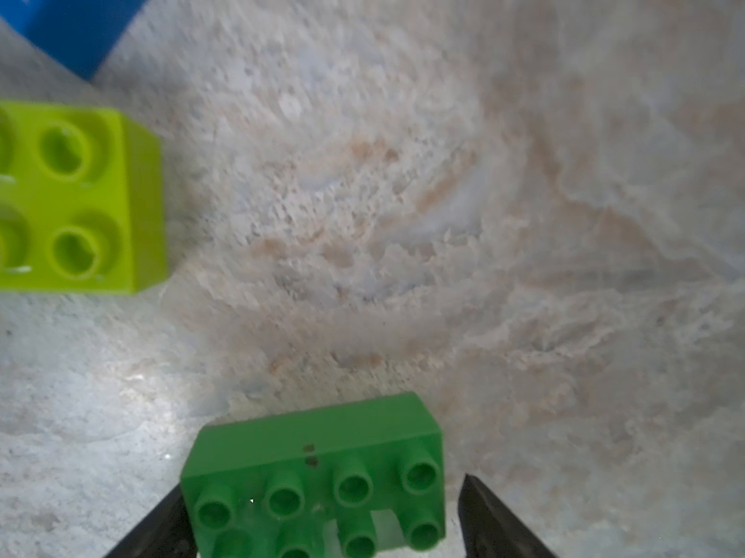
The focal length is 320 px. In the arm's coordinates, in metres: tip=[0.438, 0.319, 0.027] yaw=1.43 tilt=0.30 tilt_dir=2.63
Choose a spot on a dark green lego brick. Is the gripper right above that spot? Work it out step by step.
Dark green lego brick: pixel (305, 488)
Going straight down, the gripper lands at: (327, 489)
Gap right in the picture ~ -0.007 m
Gap up in the picture ~ 0.012 m
Picture right, in the arm's axes = (cos(yaw), sin(yaw)) = (cos(1.43), sin(1.43)) = (0.140, 0.990)
Picture up, in the arm's axes = (-sin(yaw), cos(yaw)) = (-0.990, 0.140)
Move = gap right * picture right + gap up * picture up = -0.007 * (0.140, 0.990) + 0.012 * (-0.990, 0.140) = (-0.013, -0.005) m
Goal = tip + move = (0.438, 0.319) + (-0.013, -0.005) = (0.425, 0.314) m
Length of the move = sqrt((-0.013)**2 + (-0.005)**2) = 0.014 m
Lined up (within 0.02 m)? 0.014 < 0.02, so yes
